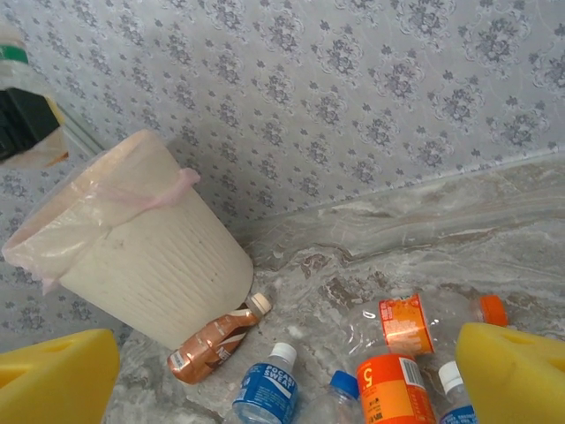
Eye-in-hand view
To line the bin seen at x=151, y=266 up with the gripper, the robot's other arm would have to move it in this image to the right.
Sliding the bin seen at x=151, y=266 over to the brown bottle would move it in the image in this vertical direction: down.
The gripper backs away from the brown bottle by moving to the right.
